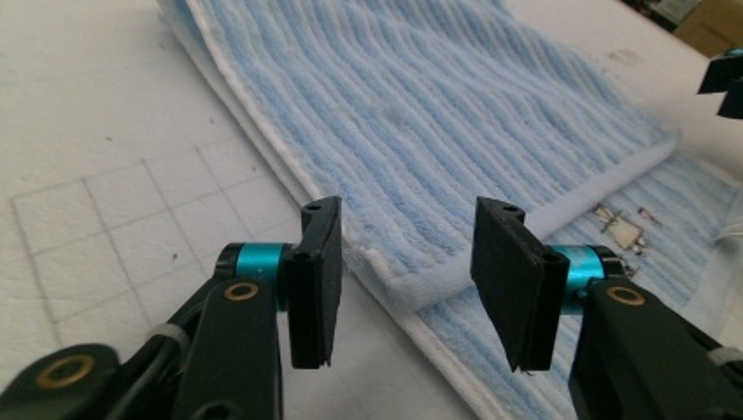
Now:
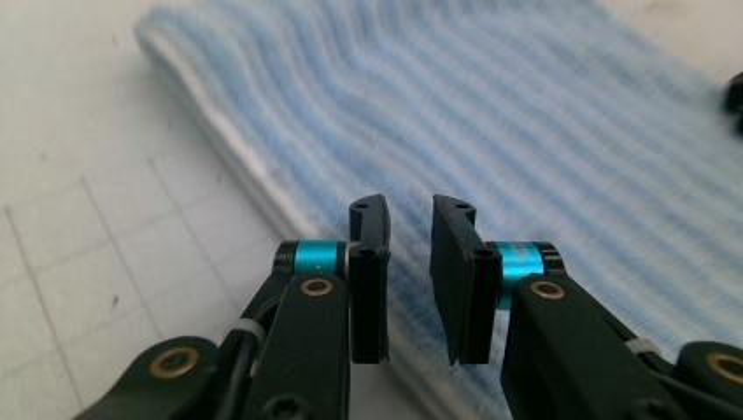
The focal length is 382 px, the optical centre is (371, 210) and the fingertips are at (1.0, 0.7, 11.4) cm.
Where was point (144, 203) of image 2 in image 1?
[192, 182]
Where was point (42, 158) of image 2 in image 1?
[109, 140]
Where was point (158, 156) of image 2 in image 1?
[203, 145]
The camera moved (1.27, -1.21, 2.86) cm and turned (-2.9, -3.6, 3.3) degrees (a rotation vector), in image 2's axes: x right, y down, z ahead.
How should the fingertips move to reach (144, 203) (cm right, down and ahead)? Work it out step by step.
In image 1: (192, 182)
Lens distortion: small
With the camera's turn undone = (192, 182) rotated by (2.9, 3.6, -3.3) degrees = (218, 173)
Shift in x = 218 − 144 = 74 px
Pixels from centre = 218 − 371 = -153 px
Depth = (focal length × move right − pixels from centre × move ahead) ÷ shift = (382 × 1.27 − (-153) × 2.86) ÷ 74 = (485.14 − (-437.58)) ÷ 74 = 922.72 ÷ 74 = 12.5 cm
Right of the camera = (x − centre x) × depth ÷ focal length = (144 − 371) × 12.5 ÷ 382 = -7.4 cm
Down from the camera = (y − centre y) × depth ÷ focal length = (203 − 210) × 12.5 ÷ 382 = -0.2 cm
Offset = (right, down, depth) − fingertips = (-7.4, -0.2, 12.5) − (1.0, 0.7, 11.4) = (-8.4, -0.9, 1.1) cm
Between the fingers? no
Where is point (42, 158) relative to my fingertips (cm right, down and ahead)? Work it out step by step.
In image 1: (109, 140)
Lens distortion: small
With the camera's turn undone = (109, 140) rotated by (2.9, 3.6, -3.3) degrees = (137, 137)
Shift in x = 137 − 42 = 95 px
Pixels from centre = 137 − 371 = -234 px
Depth = (focal length × move right − pixels from centre × move ahead) ÷ shift = (382 × 1.27 − (-234) × 2.86) ÷ 95 = (485.14 − (-669.24)) ÷ 95 = 1154.38 ÷ 95 = 12.2 cm
Right of the camera ≈ -10.7 cm
Down from the camera ≈ -1.7 cm
Offset = (right, down, depth) − fingertips = (-10.7, -1.7, 12.2) − (1.0, 0.7, 11.4) = (-11.7, -2.4, 0.8) cm
Between the fingers? no
